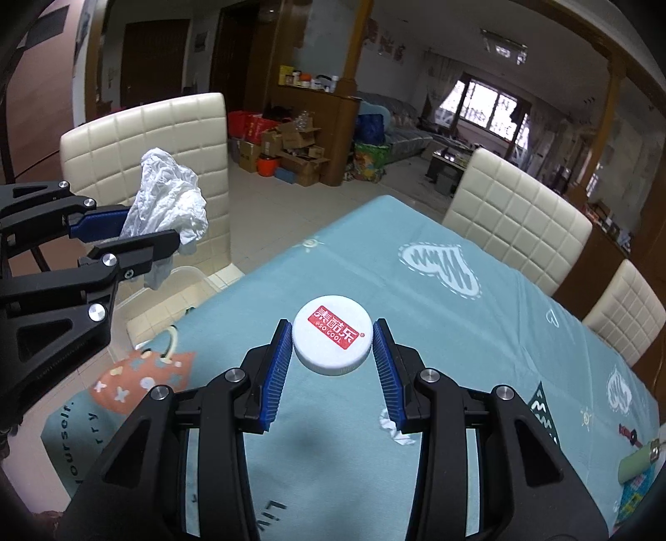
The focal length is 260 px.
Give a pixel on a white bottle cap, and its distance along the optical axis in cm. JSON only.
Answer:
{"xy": [331, 346], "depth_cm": 11.1}

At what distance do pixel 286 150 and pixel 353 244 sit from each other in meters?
2.051

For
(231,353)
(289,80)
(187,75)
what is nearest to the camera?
(231,353)

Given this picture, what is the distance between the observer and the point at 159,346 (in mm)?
227

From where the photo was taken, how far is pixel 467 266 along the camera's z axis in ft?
1.484

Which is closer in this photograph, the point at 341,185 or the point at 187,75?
the point at 341,185

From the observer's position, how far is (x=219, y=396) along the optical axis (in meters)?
0.064

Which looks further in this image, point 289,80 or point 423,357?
point 289,80

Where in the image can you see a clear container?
[166,300]

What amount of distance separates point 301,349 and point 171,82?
437.7 cm

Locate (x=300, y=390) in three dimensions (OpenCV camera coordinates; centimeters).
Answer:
(-3.1, 12.3, 23.4)

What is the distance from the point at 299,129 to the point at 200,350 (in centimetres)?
214.6

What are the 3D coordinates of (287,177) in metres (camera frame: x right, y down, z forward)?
(-0.417, -0.825, 2.240)

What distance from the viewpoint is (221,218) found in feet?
2.054

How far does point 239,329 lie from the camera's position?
0.270 metres

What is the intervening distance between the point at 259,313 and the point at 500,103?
6.077 metres

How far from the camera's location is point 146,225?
4.31 inches

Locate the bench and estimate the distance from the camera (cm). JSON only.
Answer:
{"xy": [491, 333], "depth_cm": 33.5}

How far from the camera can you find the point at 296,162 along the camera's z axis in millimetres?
2122

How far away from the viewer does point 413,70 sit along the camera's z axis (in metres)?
3.930
